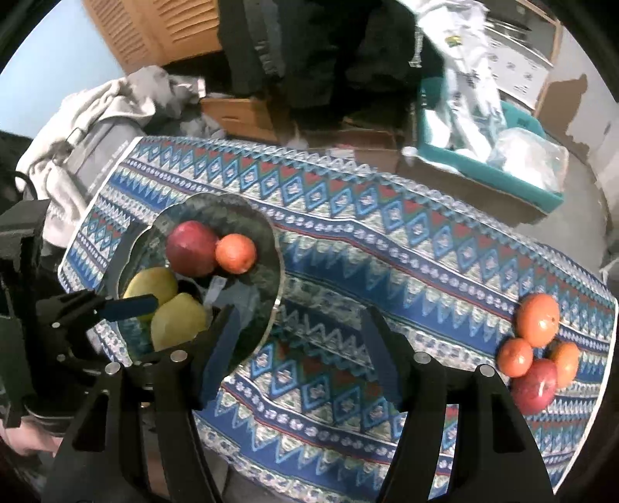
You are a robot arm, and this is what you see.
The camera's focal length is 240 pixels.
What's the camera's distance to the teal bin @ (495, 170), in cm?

29.2 centimetres

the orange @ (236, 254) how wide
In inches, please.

1.9 inches

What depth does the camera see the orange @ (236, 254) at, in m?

0.259 metres

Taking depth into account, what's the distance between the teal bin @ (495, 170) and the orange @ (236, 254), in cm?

43.3 centimetres

